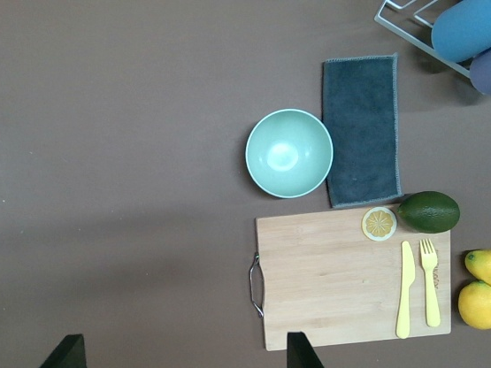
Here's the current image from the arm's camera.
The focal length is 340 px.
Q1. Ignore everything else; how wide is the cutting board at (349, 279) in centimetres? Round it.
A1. 33

